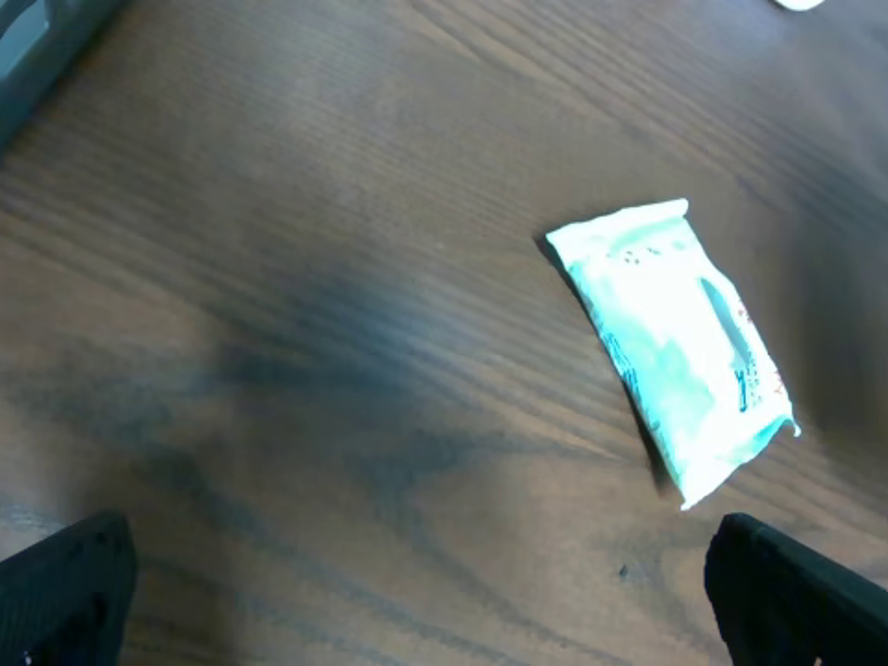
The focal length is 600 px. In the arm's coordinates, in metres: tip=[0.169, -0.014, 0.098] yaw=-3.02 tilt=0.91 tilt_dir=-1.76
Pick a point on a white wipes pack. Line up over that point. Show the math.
White wipes pack: at (674, 324)
Where the gripper would land: (289, 564)
Offset right in the picture ≈ 0.143 m
Offset up in the picture ≈ 0.093 m
Picture right, in the arm's axes = (cos(yaw), sin(yaw)) = (cos(-3.02), sin(-3.02)) = (-0.993, -0.121)
Picture up, in the arm's axes = (-sin(yaw), cos(yaw)) = (0.121, -0.993)
Move = offset right × picture right + offset up × picture up = 0.143 × (-0.993, -0.121) + 0.093 × (0.121, -0.993) = (-0.131, -0.110) m
Target = tip + move = (0.169, -0.014) + (-0.131, -0.110) = (0.038, -0.124) m
Length of the move = √((-0.131)² + (-0.110)²) = 0.171 m
Already lined up (within 0.02 m)? 0.171 ≥ 0.02, so no
